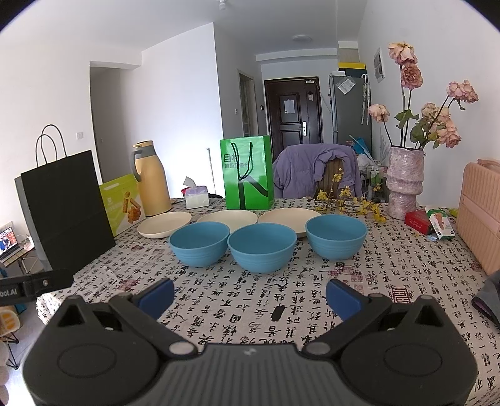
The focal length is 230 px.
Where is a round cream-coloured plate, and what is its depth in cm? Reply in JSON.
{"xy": [160, 226], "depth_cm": 82.9}
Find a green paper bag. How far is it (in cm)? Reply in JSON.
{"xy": [247, 161], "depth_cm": 84.1}
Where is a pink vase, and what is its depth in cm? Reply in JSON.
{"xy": [405, 172], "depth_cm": 62.1}
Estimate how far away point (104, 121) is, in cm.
357.2
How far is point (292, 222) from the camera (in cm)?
75.7
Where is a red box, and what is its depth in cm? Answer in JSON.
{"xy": [417, 220], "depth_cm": 60.5}
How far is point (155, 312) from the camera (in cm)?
10.4
